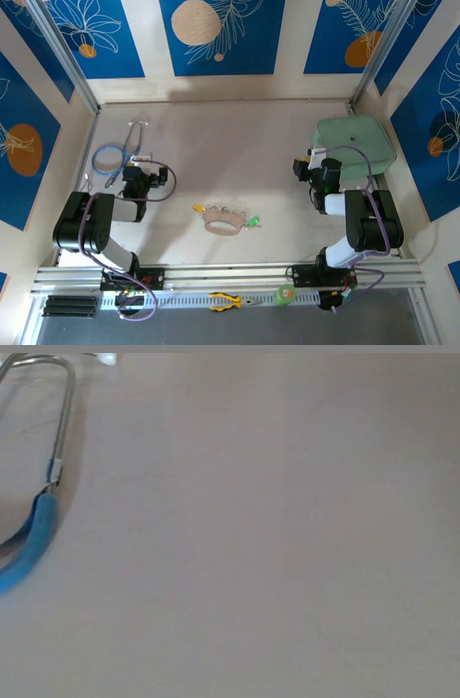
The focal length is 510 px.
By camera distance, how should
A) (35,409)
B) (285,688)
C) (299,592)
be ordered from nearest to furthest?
(285,688), (299,592), (35,409)

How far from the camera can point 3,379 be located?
30.0 centimetres

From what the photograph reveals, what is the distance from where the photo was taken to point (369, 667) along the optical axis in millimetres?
168

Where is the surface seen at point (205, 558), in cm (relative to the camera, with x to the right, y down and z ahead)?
(-1.0, 1.3, 20.2)

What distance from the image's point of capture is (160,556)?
203mm

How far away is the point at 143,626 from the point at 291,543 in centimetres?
6.7

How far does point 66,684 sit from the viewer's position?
0.168 meters

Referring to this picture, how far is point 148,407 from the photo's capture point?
0.272m

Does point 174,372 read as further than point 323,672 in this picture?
Yes

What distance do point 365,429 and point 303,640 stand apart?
0.119 m

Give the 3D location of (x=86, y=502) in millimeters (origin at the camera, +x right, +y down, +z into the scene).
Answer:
(-65, -10, 227)

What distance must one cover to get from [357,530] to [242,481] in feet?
0.182

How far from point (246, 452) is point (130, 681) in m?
0.122

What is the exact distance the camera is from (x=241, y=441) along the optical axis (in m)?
0.248

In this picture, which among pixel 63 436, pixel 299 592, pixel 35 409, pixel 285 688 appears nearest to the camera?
pixel 285 688

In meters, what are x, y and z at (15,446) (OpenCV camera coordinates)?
(-0.112, -0.041, 0.256)

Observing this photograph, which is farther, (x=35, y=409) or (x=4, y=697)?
(x=35, y=409)

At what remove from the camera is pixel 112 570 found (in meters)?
0.200

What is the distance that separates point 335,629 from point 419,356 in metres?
0.185

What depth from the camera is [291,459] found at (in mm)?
237

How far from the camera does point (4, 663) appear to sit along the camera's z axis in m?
0.175

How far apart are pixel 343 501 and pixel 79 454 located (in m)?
0.130

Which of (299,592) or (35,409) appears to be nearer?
(299,592)
